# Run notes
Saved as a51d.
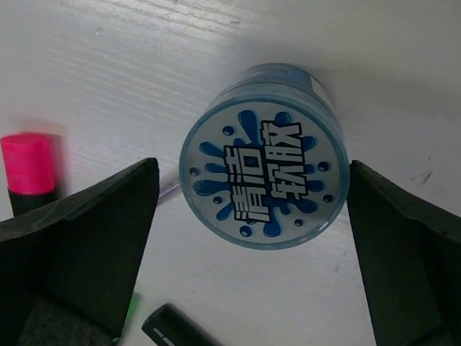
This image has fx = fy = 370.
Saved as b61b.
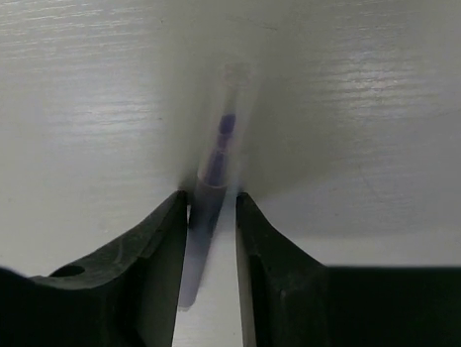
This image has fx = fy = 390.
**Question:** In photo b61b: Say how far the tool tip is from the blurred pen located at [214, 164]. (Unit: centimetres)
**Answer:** Distance from the fingertips to the blurred pen located at [214, 164]: 1.9cm.

